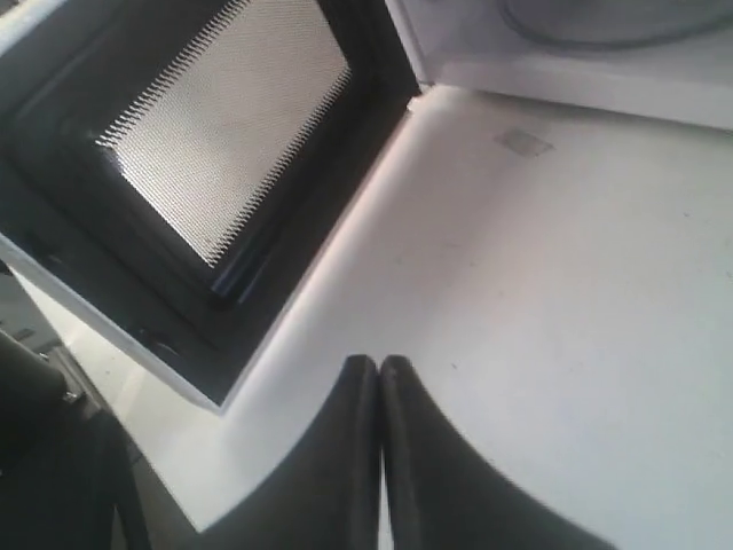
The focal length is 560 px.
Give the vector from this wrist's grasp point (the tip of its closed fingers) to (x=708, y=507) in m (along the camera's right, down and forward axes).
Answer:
(0.154, 0.081, 0.137)

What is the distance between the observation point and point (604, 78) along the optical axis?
1.305 ft

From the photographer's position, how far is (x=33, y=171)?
0.278 metres

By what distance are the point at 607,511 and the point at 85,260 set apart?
290 millimetres

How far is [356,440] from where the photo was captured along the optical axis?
0.277 feet

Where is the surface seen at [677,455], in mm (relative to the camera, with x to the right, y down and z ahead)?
(152, 98, 277)

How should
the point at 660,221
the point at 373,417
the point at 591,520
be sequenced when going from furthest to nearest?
the point at 660,221, the point at 591,520, the point at 373,417

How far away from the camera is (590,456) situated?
0.957ft

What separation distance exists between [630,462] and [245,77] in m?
0.328

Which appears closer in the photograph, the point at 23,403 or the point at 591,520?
the point at 591,520

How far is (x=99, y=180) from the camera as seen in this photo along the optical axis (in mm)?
306

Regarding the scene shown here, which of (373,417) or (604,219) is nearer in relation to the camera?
(373,417)

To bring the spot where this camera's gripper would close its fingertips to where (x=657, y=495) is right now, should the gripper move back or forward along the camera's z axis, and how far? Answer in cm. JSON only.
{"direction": "forward", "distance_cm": 14.8}

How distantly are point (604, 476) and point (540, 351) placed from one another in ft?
0.262

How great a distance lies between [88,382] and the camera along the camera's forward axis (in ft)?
1.530

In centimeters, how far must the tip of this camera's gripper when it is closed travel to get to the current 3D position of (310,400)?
26.8

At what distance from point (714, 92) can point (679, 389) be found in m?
0.185

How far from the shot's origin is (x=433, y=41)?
49.6 centimetres

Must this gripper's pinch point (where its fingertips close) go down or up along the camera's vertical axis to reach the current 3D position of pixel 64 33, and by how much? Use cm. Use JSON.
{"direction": "up", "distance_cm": 14.4}

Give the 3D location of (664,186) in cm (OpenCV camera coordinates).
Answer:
(20.6, -4.7, 39.2)

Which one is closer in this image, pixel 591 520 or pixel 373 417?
pixel 373 417

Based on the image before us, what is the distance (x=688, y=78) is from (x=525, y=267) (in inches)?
6.12

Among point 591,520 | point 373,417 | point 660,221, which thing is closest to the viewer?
point 373,417

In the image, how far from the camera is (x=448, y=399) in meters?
0.342

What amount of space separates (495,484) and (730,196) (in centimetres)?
37.5

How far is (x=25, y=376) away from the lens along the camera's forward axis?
436 millimetres

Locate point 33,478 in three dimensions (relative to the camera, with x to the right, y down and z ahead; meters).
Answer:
(-0.244, 0.165, 0.419)
